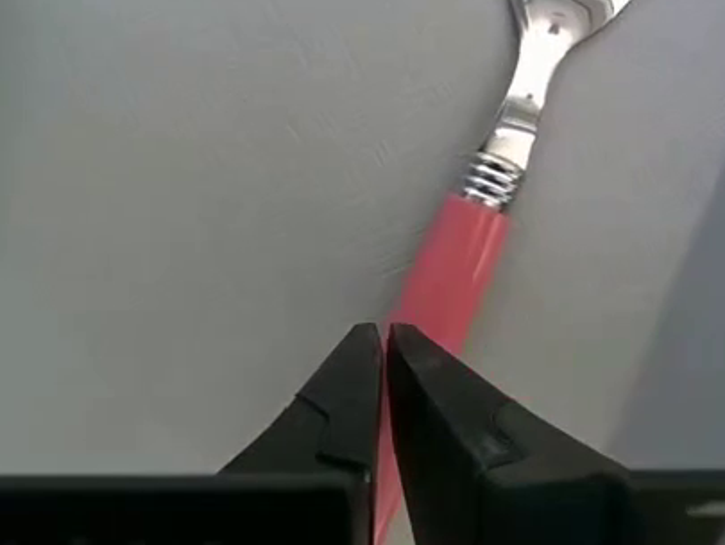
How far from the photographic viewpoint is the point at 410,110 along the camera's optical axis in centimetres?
11.1

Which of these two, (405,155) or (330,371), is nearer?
(330,371)

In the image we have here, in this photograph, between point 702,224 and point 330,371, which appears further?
point 702,224

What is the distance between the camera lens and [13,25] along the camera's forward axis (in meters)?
0.11

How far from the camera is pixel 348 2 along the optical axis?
10.7 cm

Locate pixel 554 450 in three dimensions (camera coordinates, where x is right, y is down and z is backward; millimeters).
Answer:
(21, 20, -65)

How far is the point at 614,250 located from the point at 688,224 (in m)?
0.01

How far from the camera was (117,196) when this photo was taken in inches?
4.53

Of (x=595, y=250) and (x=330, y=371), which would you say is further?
(x=595, y=250)

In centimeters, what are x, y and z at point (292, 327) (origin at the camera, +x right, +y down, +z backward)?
(-1.4, 1.1, -11.9)

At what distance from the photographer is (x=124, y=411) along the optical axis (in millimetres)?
123

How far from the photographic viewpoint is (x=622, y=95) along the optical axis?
0.11 meters

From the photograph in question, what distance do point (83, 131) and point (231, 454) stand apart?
0.07 meters

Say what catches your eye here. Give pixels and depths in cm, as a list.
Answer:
- fork (475, 246): 10.8 cm

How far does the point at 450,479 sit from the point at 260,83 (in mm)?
78

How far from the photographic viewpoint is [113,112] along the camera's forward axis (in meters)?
0.11

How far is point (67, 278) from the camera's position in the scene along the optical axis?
118 millimetres

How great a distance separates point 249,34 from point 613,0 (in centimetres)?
6.8
